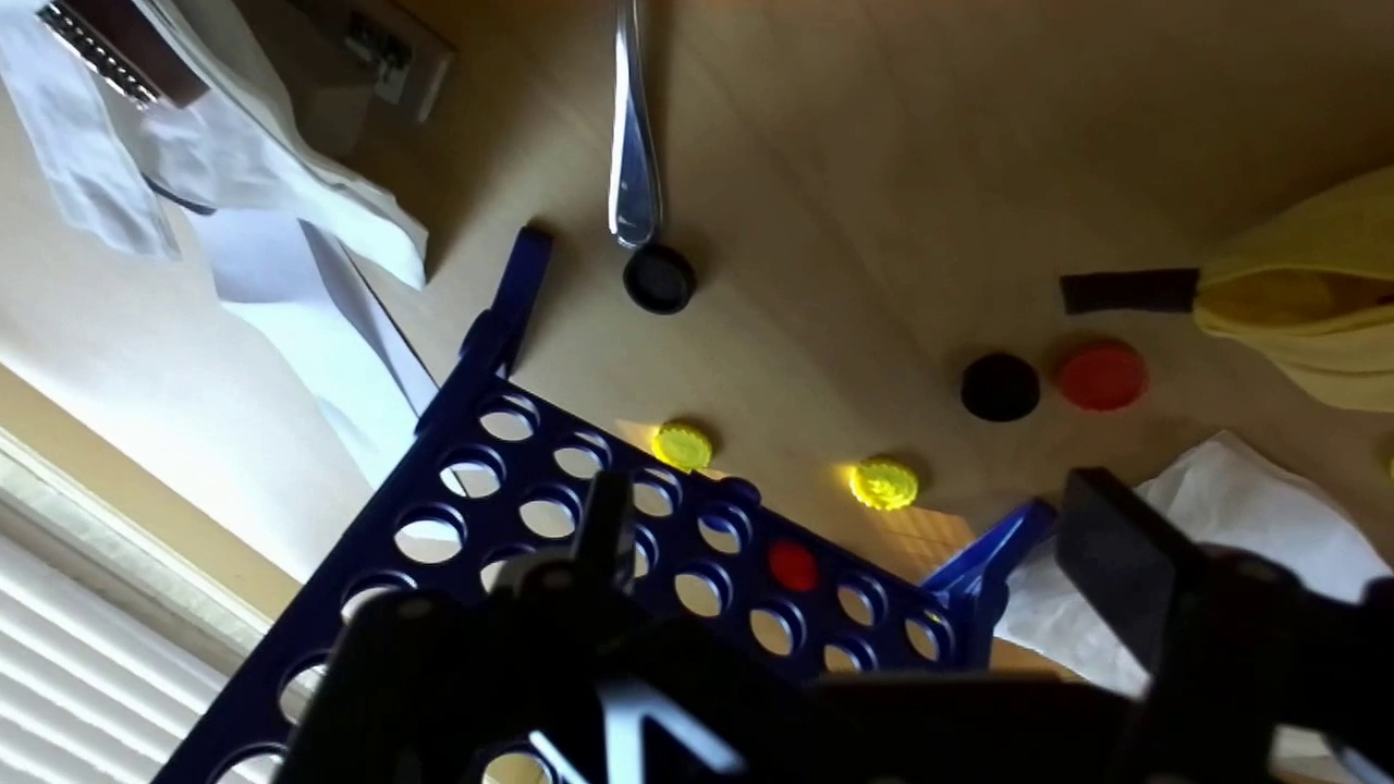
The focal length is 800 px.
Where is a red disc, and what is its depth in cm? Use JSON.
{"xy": [794, 567], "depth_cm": 35.3}
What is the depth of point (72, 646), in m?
0.600
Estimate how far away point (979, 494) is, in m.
0.383
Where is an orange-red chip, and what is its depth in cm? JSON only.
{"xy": [1103, 375], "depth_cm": 31.4}
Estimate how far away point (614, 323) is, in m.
0.379
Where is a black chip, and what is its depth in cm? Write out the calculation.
Pixel: (1001, 386)
Edges: (961, 387), (1040, 387)
Size in the image = 1040 - 961 = 79 px
Physical size ≈ 3.1 cm
Depth = focal length · physical size / size in the image = 800 · 3.1 / 79 = 31.4 cm
